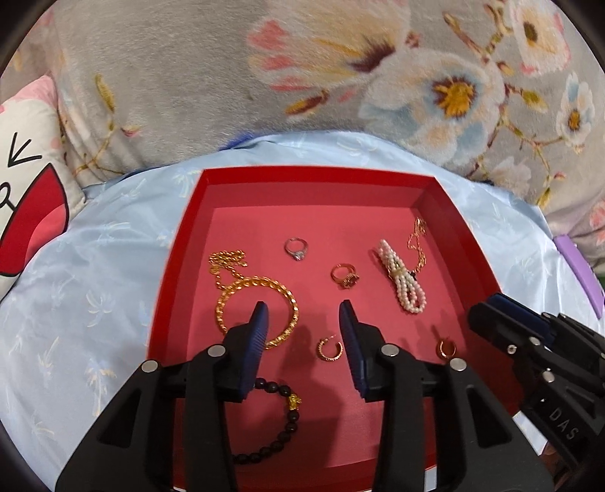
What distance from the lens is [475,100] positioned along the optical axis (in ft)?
0.665

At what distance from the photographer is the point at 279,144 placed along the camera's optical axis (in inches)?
10.70

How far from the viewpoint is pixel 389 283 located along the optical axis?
0.620ft

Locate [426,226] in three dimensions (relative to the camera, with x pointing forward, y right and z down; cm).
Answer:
(23.5, 14.0, -2.1)

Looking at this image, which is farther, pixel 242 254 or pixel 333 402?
pixel 242 254

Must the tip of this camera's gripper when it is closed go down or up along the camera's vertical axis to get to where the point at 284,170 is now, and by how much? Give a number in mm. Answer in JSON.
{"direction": "up", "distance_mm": 104}

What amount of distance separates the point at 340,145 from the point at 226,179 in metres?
0.150

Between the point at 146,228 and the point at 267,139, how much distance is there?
184 mm

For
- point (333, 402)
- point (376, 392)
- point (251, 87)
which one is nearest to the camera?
point (376, 392)

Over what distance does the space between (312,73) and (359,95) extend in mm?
64

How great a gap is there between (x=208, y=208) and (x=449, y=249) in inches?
9.51

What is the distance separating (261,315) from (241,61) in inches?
10.41

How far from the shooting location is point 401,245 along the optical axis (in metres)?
0.217

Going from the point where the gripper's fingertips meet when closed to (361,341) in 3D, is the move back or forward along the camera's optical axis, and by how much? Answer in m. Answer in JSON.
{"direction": "back", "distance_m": 0.048}

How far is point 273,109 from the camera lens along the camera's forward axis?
0.834ft

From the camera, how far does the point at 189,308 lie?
0.155 meters

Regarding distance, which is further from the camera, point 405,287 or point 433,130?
point 433,130

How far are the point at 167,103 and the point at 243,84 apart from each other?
0.107m

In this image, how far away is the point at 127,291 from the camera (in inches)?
6.73

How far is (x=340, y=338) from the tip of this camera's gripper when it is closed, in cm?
5.0

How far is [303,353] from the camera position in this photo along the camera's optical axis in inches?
5.83

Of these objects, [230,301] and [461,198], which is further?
[461,198]

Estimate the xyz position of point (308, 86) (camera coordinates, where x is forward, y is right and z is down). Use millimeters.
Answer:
(228, 7, -186)

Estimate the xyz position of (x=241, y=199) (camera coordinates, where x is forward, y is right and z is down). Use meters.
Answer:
(0.227, -0.062, -0.047)

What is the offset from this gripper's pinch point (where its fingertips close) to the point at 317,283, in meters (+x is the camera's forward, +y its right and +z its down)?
(0.055, 0.012, -0.004)

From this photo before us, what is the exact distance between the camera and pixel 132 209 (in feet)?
0.741

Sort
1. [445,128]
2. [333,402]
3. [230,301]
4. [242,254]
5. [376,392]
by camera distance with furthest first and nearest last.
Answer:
[445,128]
[242,254]
[230,301]
[333,402]
[376,392]
